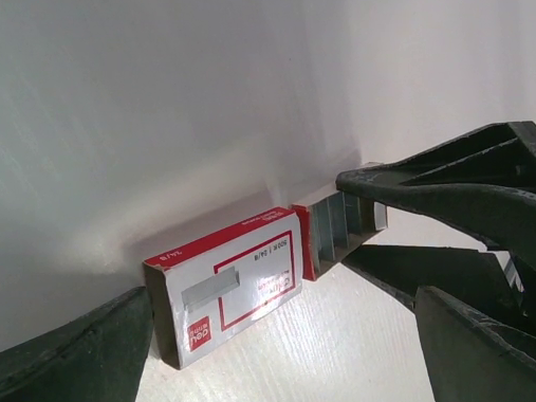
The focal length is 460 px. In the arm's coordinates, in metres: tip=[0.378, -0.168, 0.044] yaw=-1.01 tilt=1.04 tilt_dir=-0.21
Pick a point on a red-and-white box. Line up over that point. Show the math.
Red-and-white box: at (220, 281)
Where the gripper would land: (227, 282)
Offset right in the picture ≈ -0.003 m
Offset up in the picture ≈ 0.001 m
Picture right, in the arm's axes = (cos(yaw), sin(yaw)) = (cos(-1.01), sin(-1.01)) = (0.532, -0.847)
Picture up, in the arm's axes = (-sin(yaw), cos(yaw)) = (0.847, 0.532)
Move = offset right * picture right + offset up * picture up = -0.003 * (0.532, -0.847) + 0.001 * (0.847, 0.532) = (-0.001, 0.003) m
Target = tip + move = (0.378, -0.168) + (-0.001, 0.003) = (0.377, -0.165) m
Distance to move = sqrt((-0.001)^2 + 0.003^2) = 0.003 m
Lined up already (within 0.02 m)? 0.003 < 0.02, so yes
